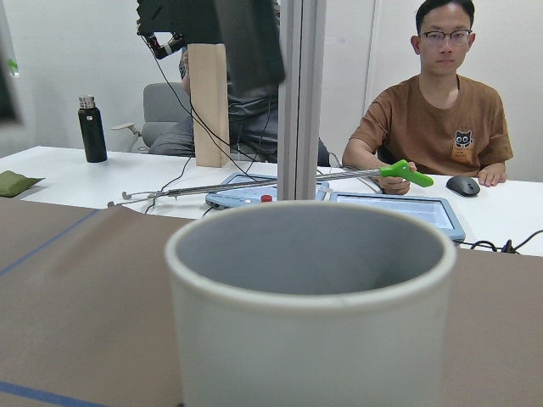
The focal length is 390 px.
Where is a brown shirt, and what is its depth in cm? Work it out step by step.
Location: (461, 139)
Opposite edges: (360, 122), (506, 127)
Size in the image = sqrt((506 - 360)**2 + (127 - 122)**2) = 146 px
Actual size ~ 52.0 cm
Depth = focal length * actual size / size in the image = 390 * 52.0 / 146 = 138.9 cm
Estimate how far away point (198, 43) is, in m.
1.209
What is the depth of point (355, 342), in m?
0.097
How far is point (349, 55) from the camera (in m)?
2.331
